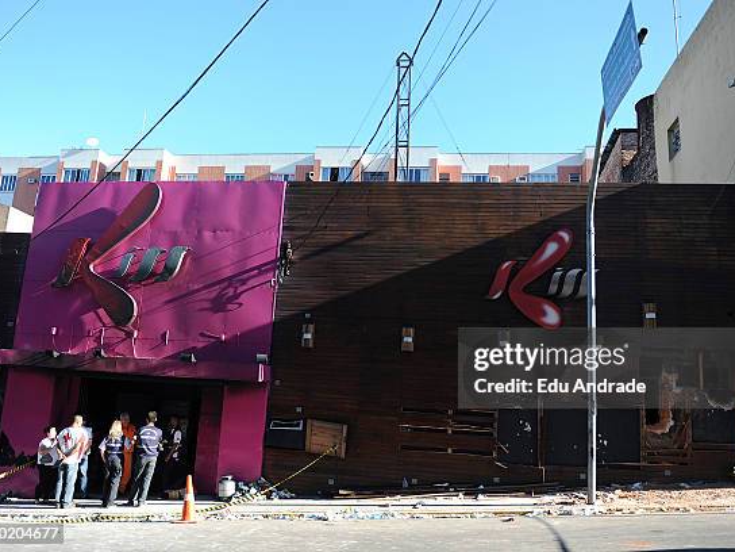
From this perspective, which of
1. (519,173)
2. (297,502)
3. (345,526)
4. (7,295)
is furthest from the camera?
(519,173)

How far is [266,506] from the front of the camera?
12.7m

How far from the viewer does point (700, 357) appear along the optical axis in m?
13.3

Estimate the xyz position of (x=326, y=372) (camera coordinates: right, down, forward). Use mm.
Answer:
(-877, 2060, 14237)

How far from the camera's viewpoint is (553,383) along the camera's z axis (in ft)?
44.6

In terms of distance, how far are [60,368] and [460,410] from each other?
28.2 ft

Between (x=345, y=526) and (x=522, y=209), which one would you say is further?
(x=522, y=209)

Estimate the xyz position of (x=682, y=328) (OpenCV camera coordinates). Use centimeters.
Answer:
(645, 106, 1346)

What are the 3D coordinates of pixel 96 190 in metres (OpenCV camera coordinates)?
(-6.43, -2.04, 16.00)

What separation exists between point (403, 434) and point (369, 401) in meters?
0.98

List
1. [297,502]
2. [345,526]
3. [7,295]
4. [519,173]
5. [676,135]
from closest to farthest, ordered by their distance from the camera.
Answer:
[345,526]
[297,502]
[7,295]
[676,135]
[519,173]

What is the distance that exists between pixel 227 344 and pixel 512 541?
7.81 meters

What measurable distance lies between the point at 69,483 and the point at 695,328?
12595mm

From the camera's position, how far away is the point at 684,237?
546 inches

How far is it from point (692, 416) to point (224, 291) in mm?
10043

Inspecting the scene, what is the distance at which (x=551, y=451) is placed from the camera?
13.2m

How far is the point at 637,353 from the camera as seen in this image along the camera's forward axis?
1355 cm

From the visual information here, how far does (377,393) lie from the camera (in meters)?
14.0

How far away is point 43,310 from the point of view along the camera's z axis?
1559 cm

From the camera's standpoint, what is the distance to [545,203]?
1430 cm

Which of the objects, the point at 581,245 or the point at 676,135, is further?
the point at 676,135

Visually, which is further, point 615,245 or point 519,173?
point 519,173

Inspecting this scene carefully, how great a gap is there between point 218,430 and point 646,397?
352 inches
